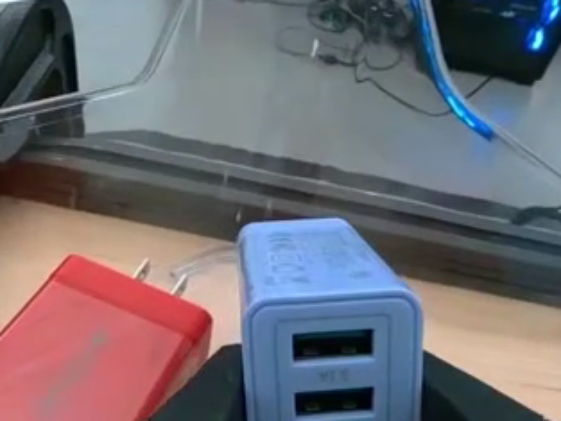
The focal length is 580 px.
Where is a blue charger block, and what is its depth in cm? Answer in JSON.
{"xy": [328, 384], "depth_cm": 8.6}
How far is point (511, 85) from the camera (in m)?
2.102
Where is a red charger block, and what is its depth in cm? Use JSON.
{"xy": [65, 368], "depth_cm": 14.0}
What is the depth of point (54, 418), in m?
0.132
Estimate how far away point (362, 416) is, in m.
0.087
